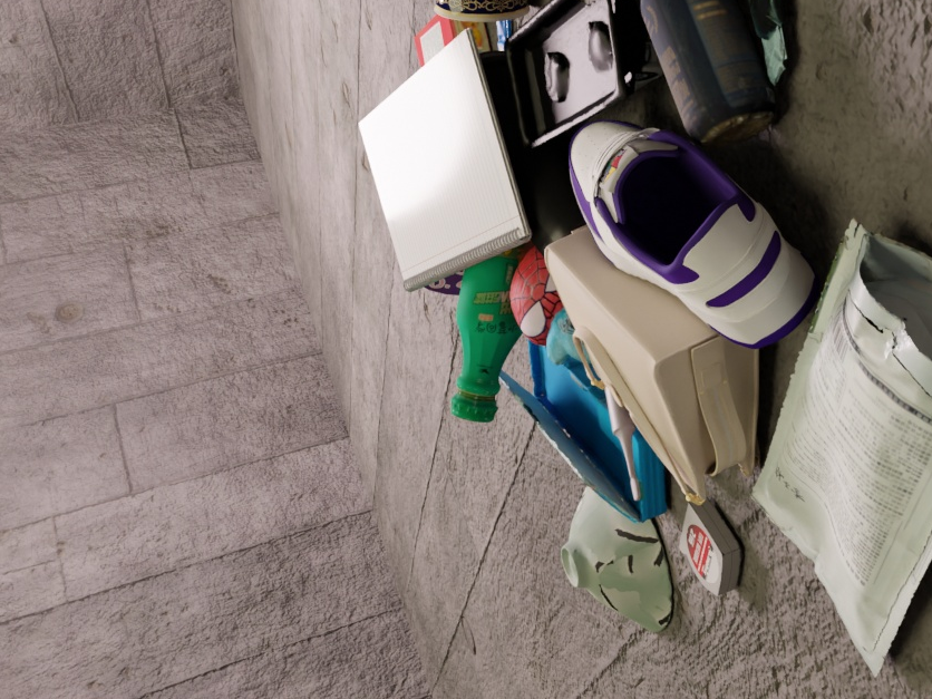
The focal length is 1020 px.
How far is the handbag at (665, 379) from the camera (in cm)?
75.8
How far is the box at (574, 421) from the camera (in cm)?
96.2
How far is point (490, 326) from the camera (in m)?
0.93
